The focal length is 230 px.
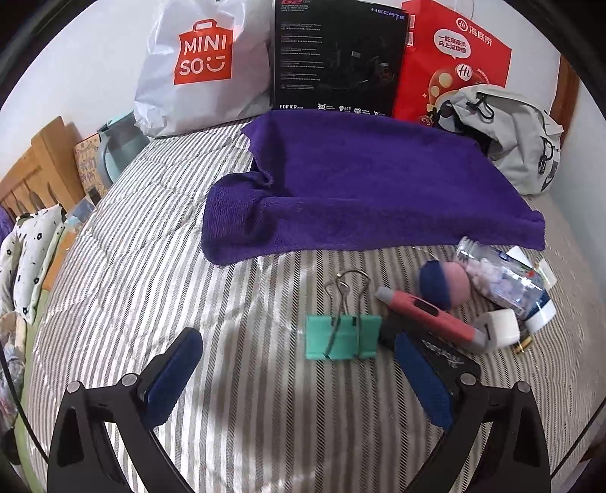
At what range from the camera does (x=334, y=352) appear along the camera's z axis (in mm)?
122

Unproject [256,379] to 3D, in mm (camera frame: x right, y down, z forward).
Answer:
(-24, 65, 118)

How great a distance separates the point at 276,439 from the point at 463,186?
32.7cm

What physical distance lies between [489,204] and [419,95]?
0.22 metres

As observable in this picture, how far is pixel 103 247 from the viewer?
17.5 cm

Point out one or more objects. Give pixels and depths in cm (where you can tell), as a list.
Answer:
- striped bedcover (133,266): 16.2 cm
- green metal binder clip (343,336): 12.2 cm
- white plug adapter (500,326)

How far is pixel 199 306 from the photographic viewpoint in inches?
5.69

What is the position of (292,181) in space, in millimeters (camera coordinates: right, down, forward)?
(-7, -79, 215)

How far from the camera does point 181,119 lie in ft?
0.93

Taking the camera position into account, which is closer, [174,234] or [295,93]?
[174,234]

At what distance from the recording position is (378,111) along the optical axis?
33.1 cm

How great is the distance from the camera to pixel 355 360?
0.13m

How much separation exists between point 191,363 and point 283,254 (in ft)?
0.33

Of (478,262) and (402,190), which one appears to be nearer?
(478,262)

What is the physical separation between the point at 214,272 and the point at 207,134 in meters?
0.27

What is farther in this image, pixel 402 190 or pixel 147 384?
pixel 402 190

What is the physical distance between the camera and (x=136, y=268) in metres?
0.16

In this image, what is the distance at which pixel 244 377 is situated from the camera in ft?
0.39
